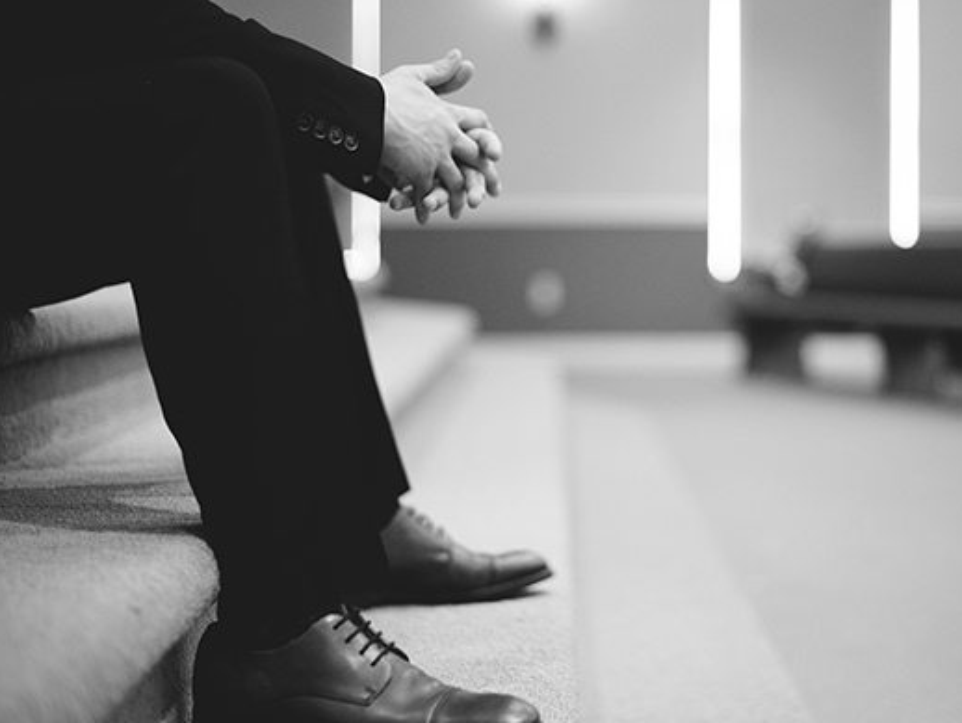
Need depth of the black leather dress shoe near (446, 567) from the camera. Answer: 139 cm
